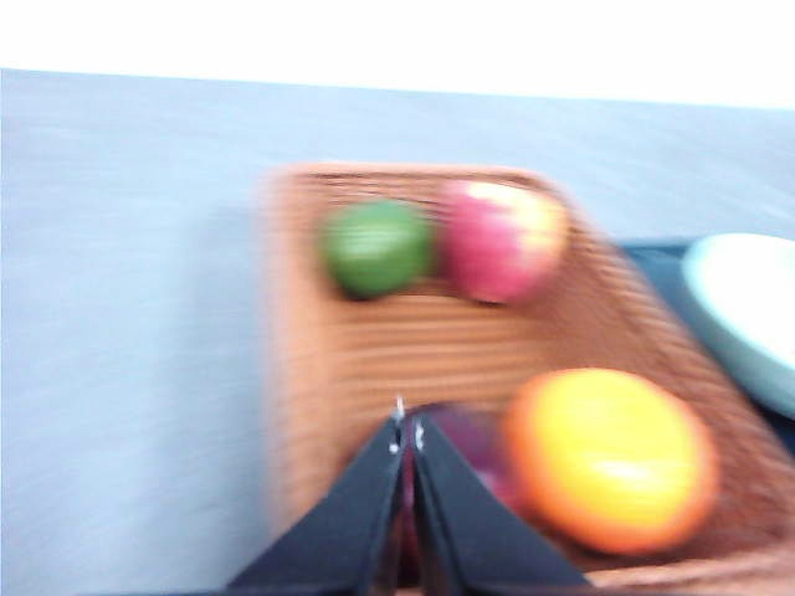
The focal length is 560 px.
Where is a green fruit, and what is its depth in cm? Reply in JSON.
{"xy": [374, 246], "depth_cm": 32.3}
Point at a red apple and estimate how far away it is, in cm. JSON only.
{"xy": [497, 237], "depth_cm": 32.5}
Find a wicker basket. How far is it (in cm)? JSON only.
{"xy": [312, 374], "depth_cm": 23.6}
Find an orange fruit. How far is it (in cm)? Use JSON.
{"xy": [609, 461], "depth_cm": 21.3}
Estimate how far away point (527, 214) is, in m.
0.33
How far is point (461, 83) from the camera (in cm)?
70.8
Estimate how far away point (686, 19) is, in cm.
70.3
